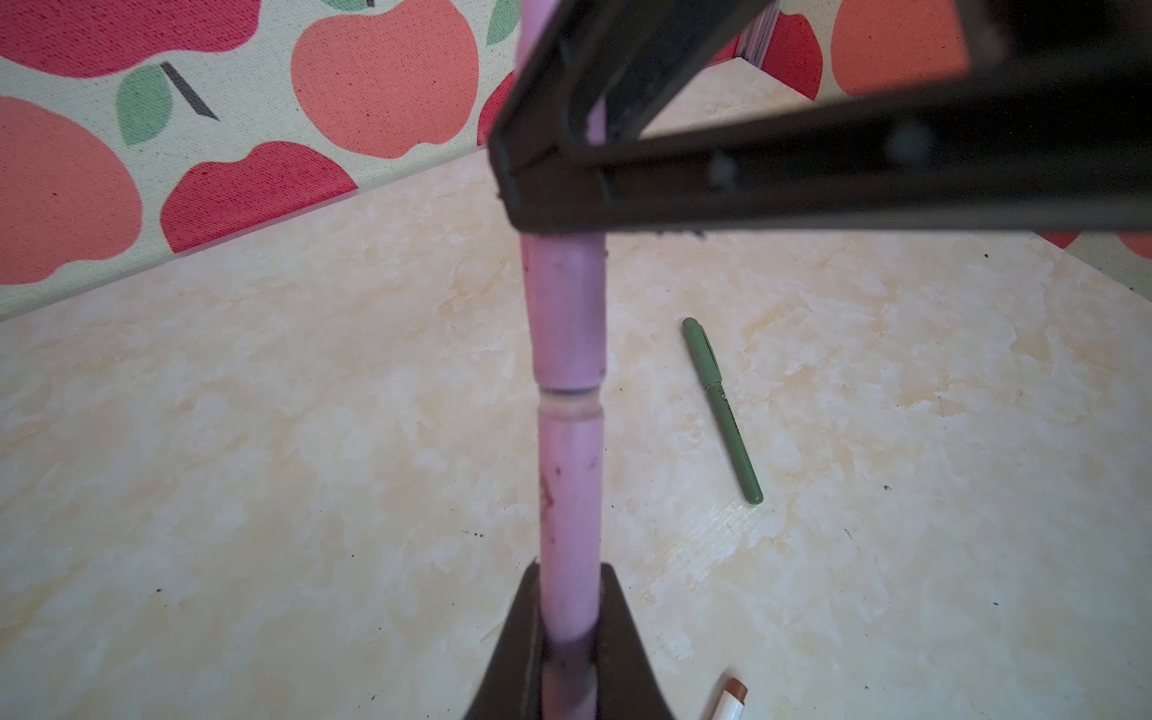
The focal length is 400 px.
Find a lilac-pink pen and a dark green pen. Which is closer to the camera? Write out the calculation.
Lilac-pink pen: pixel (566, 261), depth ≈ 6.3 cm
Dark green pen: pixel (693, 333), depth ≈ 32.6 cm
Comparison: 6.3 < 32.6
Answer: lilac-pink pen
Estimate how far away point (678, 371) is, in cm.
32.1
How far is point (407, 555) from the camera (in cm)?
25.1
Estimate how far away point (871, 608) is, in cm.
23.7
